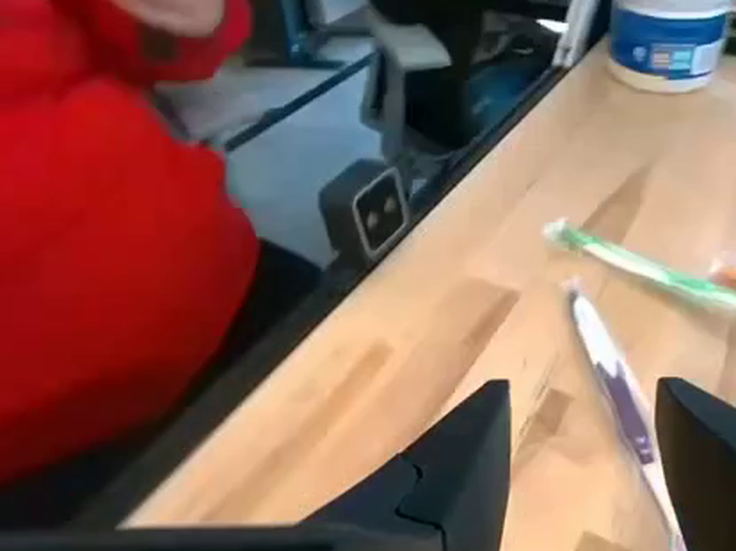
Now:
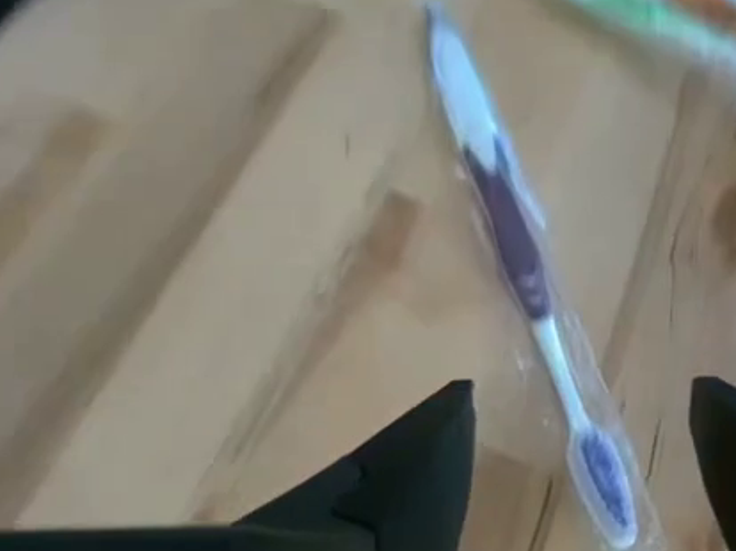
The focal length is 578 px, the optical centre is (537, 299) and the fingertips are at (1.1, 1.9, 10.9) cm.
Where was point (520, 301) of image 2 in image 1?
[635, 452]
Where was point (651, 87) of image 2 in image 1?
[710, 331]
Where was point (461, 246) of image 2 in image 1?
[597, 420]
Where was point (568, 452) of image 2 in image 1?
[672, 547]
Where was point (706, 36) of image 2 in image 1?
out of view
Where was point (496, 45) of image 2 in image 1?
[613, 308]
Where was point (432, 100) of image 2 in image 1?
[576, 339]
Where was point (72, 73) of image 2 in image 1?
[374, 324]
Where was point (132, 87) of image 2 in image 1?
[405, 331]
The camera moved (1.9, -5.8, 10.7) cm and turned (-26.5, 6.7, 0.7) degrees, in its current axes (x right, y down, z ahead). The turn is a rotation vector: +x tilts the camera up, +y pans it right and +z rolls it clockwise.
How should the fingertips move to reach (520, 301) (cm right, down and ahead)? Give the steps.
In image 1: (635, 452)
Lens distortion: small
With the camera's turn undone = (635, 452) rotated by (26.5, -6.7, -0.7) degrees = (565, 178)
Disparity in y = 178 - 301 = -123 px
Pixels from centre = 178 - 299 = -121 px
Depth = (focal length · move down - pixels from centre · move ahead) / disparity = (578 · (-5.8) - (-121) · 10.7) / (-123) = (-3352.4 - (-1294.7)) / (-123) = -2057.7 / (-123) = 16.7 cm
Right of the camera = (x - centre x) · depth / focal length = (520 - 537) · 16.7 / 578 = -0.5 cm
Down from the camera = (y - centre y) · depth / focal length = (301 - 299) · 16.7 / 578 = 0.1 cm
Offset = (right, down, depth) - fingertips = (-0.5, 0.1, 16.7) - (1.1, 1.9, 10.9) = (-1.6, -1.8, 5.8) cm
Between the fingers? no
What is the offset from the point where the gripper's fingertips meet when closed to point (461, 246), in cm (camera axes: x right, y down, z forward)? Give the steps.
In image 1: (597, 420)
Lens distortion: small
With the camera's turn undone = (597, 420) rotated by (26.5, -6.7, -0.7) degrees = (528, 147)
Disparity in y = 147 - 246 = -99 px
Pixels from centre = 147 - 299 = -152 px
Depth = (focal length · move down - pixels from centre · move ahead) / disparity = (578 · (-5.8) - (-152) · 10.7) / (-99) = (-3352.4 - (-1626.4)) / (-99) = -1726 / (-99) = 17.4 cm
Right of the camera = (x - centre x) · depth / focal length = (461 - 537) · 17.4 / 578 = -2.3 cm
Down from the camera = (y - centre y) · depth / focal length = (246 - 299) · 17.4 / 578 = -1.6 cm
Offset = (right, down, depth) - fingertips = (-2.3, -1.6, 17.4) - (1.1, 1.9, 10.9) = (-3.4, -3.5, 6.5) cm
Between the fingers? no
